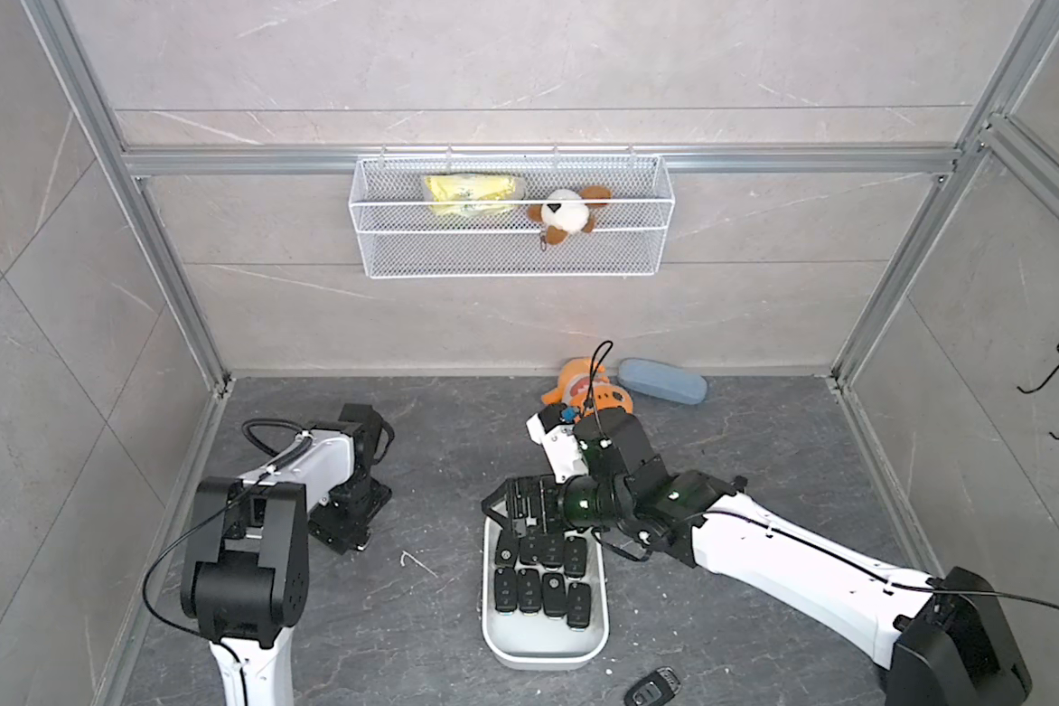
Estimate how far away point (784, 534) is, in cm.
54.5
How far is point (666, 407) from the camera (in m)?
1.183
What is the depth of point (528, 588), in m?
0.938
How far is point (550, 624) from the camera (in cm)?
91.5
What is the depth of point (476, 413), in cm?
118.0
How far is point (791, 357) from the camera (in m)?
1.260
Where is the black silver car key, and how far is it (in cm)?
(646, 694), 84.6 cm
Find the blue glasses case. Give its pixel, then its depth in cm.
(662, 381), 117.9 cm
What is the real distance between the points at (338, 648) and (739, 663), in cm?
54.5
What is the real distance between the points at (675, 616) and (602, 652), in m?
0.158
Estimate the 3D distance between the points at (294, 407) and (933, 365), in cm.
106.8
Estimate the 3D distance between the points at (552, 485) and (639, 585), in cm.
31.4
